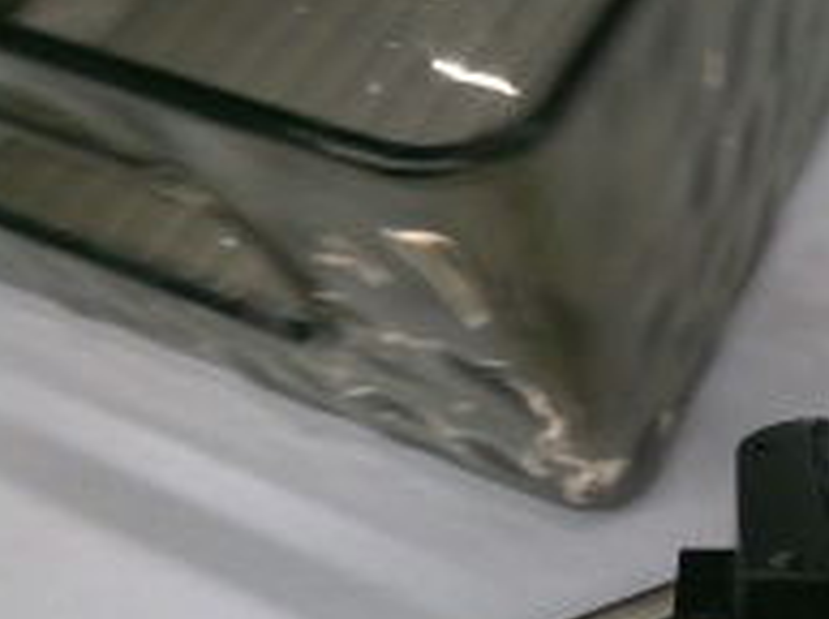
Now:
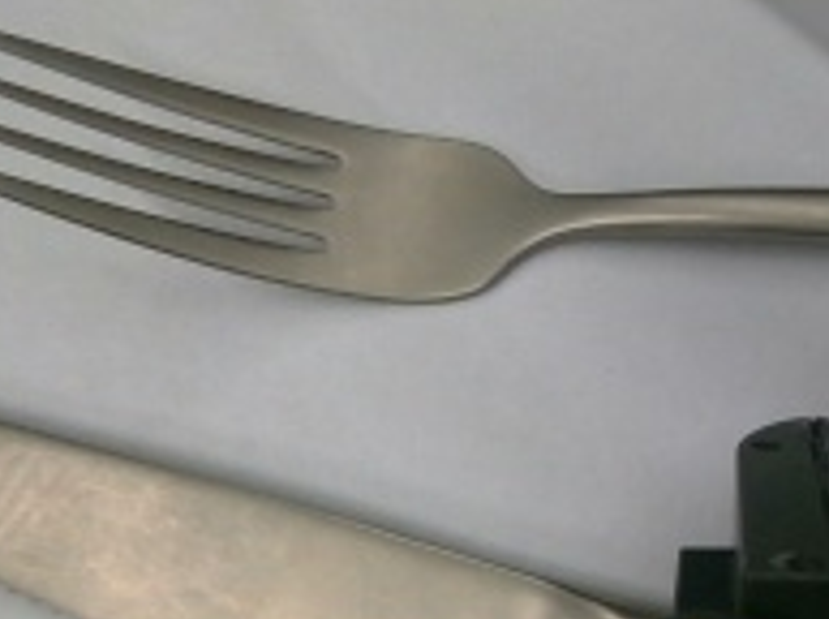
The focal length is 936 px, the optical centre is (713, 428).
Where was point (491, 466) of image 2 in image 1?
out of view
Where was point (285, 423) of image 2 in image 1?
out of view
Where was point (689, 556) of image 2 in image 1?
on the gripper
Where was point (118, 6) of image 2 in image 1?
out of view
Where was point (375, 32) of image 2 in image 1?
out of view
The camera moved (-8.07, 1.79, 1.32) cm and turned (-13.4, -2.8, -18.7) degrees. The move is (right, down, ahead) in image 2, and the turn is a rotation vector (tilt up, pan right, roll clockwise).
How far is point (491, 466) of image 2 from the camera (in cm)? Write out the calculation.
In image 1: out of view, so can't triangulate
Estimated depth ≈ 11.5 cm
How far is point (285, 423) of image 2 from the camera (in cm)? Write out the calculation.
In image 1: out of view, so can't triangulate
Estimated depth ≈ 11.7 cm
